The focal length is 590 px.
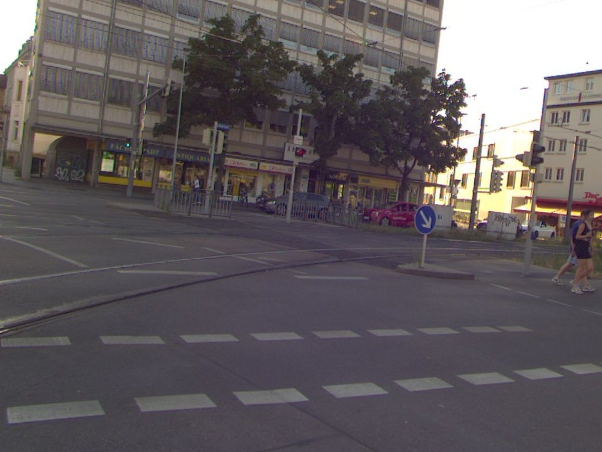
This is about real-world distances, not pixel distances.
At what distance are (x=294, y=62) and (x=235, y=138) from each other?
25.2ft

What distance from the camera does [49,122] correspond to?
37.3 meters

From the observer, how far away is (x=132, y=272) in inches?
353

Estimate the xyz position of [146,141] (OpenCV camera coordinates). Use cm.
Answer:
(-983, -530, 3974)

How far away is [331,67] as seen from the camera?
44.7 meters

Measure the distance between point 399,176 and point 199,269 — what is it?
40014mm

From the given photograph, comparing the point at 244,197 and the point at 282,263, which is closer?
the point at 282,263

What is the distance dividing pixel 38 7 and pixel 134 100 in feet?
31.7

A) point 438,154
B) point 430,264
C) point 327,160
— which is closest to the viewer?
point 430,264

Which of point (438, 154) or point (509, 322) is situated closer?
point (509, 322)

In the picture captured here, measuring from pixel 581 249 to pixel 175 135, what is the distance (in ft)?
94.7

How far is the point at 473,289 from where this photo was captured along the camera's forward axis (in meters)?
10.8

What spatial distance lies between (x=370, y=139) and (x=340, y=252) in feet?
78.9

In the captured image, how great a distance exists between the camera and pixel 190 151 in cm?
3927

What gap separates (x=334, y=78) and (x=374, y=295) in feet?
99.2

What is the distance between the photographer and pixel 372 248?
17540 millimetres

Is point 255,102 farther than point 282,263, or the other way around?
point 255,102

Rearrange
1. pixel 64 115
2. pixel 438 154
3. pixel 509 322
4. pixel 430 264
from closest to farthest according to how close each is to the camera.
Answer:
pixel 509 322 → pixel 430 264 → pixel 64 115 → pixel 438 154

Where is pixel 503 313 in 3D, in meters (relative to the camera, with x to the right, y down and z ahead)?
(3.06, 1.28, 8.69)

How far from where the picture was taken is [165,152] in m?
40.3

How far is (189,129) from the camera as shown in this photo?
37106mm

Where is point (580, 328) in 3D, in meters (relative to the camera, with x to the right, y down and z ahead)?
(4.06, 1.43, 8.20)

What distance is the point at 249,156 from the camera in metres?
42.8
